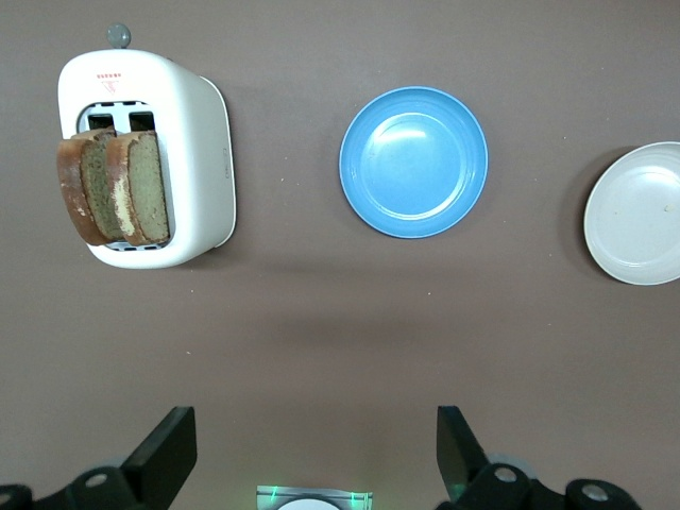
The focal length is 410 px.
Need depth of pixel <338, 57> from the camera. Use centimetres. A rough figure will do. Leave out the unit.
54
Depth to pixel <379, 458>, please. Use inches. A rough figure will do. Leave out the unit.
26
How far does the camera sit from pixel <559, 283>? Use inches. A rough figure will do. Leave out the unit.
24
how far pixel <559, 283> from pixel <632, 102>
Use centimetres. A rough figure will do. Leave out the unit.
26
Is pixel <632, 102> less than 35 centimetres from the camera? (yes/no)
no
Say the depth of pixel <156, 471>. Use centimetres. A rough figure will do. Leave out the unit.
12
